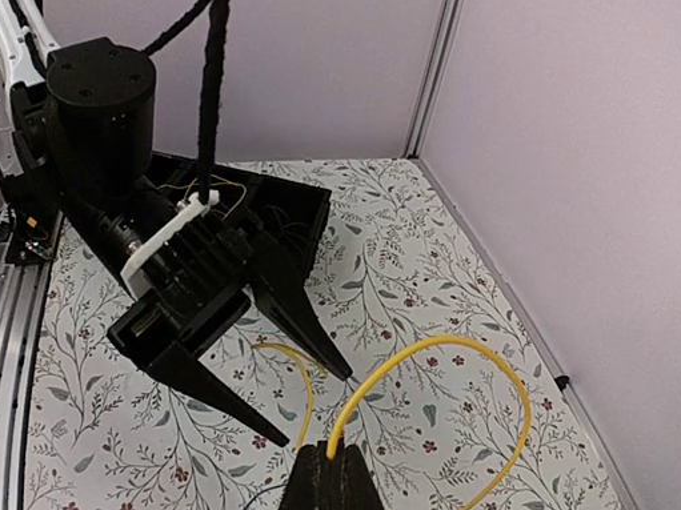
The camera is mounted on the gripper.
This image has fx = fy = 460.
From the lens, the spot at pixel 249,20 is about 29 inches away.
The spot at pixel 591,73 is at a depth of 21 inches.
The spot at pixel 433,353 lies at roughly 24 inches from the camera.
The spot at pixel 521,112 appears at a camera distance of 27 inches.
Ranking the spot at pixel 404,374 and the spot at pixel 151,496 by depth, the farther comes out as the spot at pixel 404,374.
